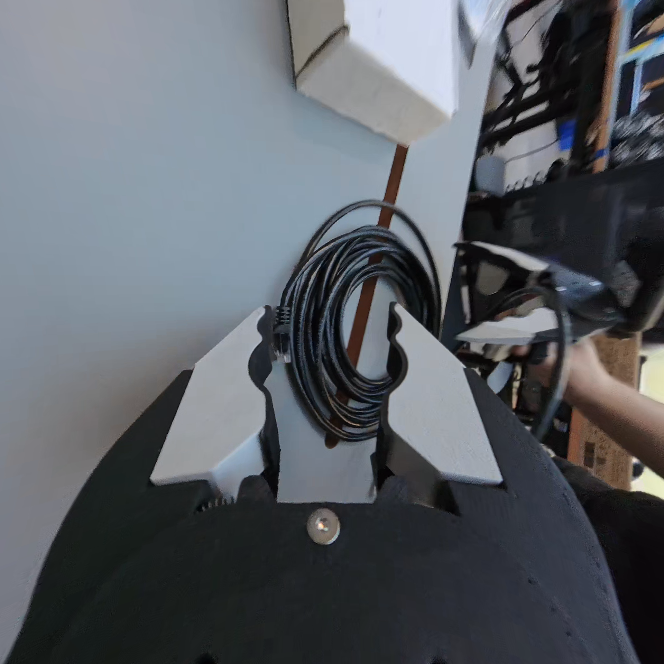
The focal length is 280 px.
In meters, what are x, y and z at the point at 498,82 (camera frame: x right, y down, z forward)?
(1.476, -2.211, 2.465)

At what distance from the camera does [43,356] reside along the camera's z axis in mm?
123

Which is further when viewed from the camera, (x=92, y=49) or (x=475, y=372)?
(x=92, y=49)

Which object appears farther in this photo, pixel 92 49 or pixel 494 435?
pixel 92 49

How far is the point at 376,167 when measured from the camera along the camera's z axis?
27.5cm

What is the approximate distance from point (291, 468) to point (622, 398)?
376 millimetres

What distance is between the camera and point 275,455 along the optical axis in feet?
0.666

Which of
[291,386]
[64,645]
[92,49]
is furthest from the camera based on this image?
[291,386]

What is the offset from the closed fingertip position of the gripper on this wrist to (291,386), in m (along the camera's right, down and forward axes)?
(-0.031, 0.057, 0.065)

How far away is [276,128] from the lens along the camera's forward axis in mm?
196

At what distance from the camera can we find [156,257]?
0.494 feet

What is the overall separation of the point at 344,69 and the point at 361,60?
0.48 inches

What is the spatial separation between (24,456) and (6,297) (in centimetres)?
6.8

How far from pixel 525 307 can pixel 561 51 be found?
2830 millimetres

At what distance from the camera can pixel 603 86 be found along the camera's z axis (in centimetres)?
139.8

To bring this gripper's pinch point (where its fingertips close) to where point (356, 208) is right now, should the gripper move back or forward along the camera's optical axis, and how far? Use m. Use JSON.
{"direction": "forward", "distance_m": 0.100}

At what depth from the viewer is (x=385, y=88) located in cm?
21.5

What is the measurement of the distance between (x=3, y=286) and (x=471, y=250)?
1.270ft

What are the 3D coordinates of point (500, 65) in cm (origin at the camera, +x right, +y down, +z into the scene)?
(135.9, -215.2, 225.0)

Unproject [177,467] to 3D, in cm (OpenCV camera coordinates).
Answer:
(-3.5, 3.1, 6.4)

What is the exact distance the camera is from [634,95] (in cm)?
143.6

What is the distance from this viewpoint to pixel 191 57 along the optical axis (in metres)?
0.156

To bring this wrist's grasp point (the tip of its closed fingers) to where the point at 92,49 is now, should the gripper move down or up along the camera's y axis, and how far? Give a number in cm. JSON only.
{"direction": "up", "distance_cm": 11.5}

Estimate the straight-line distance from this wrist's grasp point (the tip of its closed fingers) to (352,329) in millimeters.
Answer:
115

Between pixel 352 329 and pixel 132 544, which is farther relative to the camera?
pixel 352 329

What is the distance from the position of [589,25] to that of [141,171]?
9.173 feet

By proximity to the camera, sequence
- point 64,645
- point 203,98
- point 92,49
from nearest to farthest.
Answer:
point 64,645
point 92,49
point 203,98
